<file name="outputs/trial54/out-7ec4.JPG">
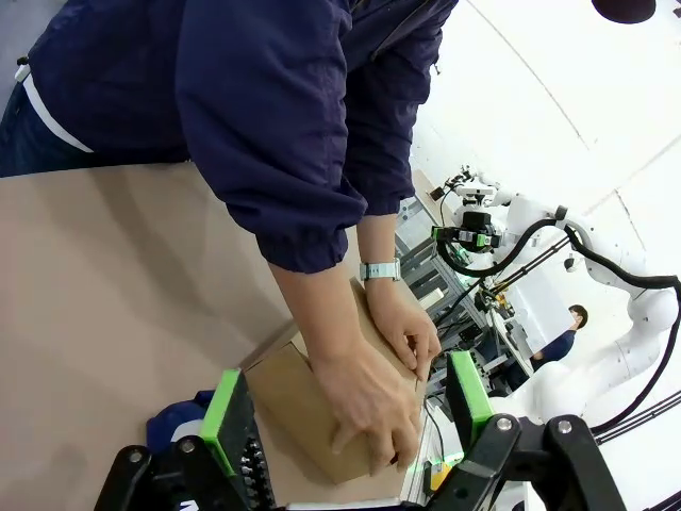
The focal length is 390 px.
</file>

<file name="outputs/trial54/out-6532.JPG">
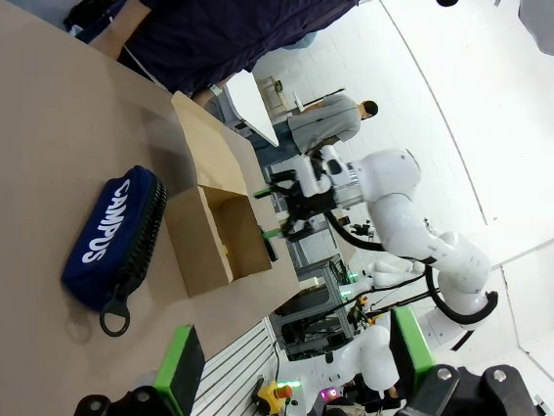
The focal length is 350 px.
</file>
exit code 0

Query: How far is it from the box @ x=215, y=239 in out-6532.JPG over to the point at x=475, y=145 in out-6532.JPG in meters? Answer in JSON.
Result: {"value_m": 4.01}
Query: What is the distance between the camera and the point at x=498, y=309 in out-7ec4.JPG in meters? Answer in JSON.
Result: {"value_m": 2.65}
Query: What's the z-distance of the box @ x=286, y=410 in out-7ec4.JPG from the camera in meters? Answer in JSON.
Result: {"value_m": 0.41}
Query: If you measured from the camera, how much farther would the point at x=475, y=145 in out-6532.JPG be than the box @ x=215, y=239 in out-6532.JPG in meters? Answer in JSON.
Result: {"value_m": 3.09}
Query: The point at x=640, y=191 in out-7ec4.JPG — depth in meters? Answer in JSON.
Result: {"value_m": 3.15}
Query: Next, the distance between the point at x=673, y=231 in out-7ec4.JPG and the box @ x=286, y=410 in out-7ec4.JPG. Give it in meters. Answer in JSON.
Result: {"value_m": 4.63}
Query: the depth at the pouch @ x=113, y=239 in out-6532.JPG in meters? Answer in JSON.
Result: {"value_m": 0.38}
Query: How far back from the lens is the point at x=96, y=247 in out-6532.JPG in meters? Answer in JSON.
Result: {"value_m": 0.38}
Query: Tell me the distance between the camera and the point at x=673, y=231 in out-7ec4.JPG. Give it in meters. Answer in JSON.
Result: {"value_m": 3.10}
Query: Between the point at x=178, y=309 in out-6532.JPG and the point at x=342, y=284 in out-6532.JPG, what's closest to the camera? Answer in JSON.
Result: {"value": "point at x=178, y=309 in out-6532.JPG"}
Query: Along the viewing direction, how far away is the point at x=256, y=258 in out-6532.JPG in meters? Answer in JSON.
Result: {"value_m": 0.82}
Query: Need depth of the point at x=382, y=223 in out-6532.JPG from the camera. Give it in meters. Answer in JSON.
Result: {"value_m": 0.69}
